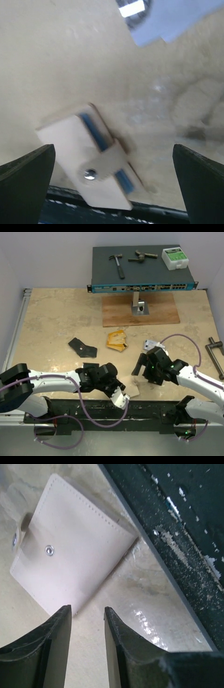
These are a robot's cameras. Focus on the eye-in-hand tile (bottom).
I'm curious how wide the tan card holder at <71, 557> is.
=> 7.5cm.
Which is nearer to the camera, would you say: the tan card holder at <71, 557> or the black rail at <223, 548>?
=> The black rail.
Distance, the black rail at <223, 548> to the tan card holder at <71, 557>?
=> 10.4cm.
